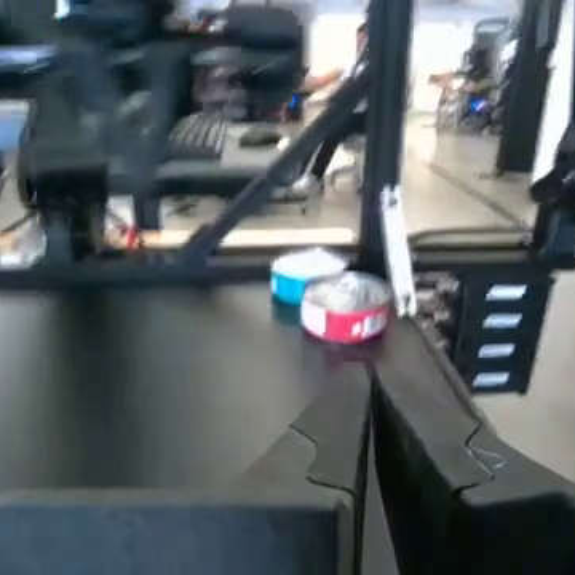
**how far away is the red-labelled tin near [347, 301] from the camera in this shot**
48.3 cm.

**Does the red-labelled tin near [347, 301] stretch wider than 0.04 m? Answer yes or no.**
Yes.

